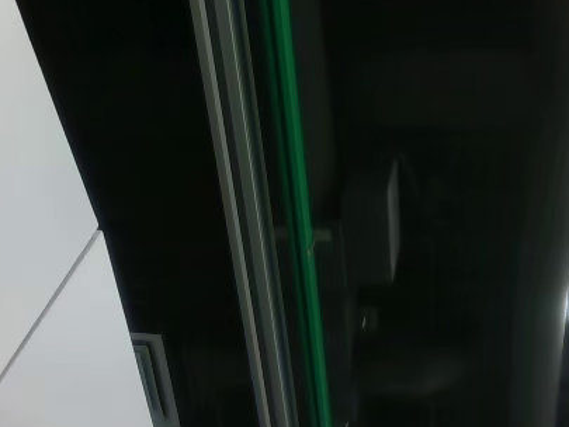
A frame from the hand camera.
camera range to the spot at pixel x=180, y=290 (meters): 3.28
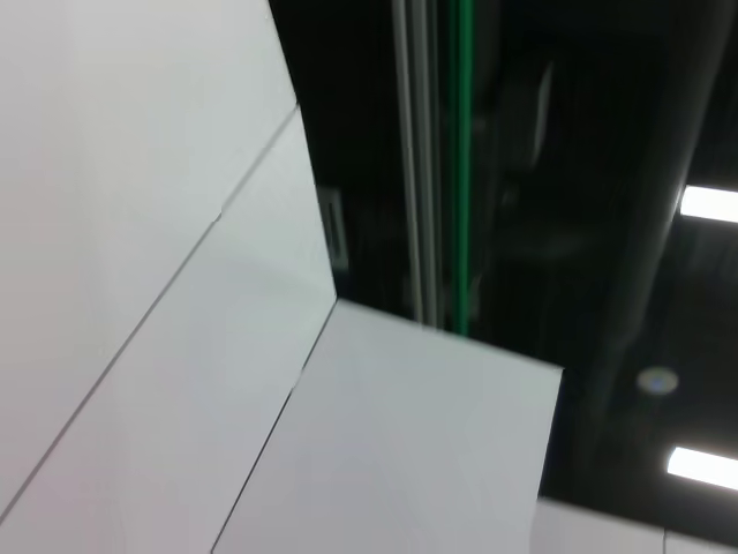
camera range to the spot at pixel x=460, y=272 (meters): 3.61
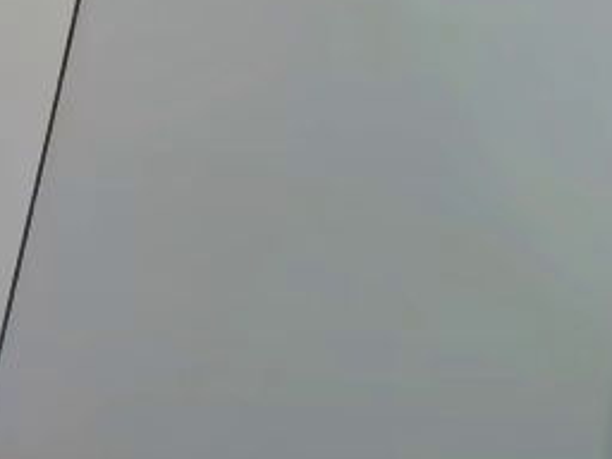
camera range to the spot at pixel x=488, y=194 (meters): 0.85
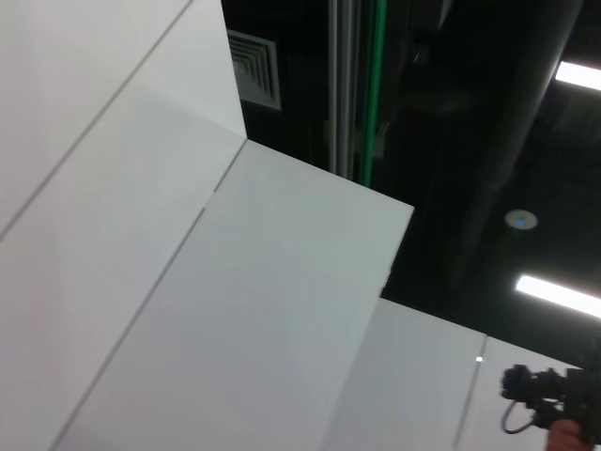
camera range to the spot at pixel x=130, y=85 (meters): 0.86
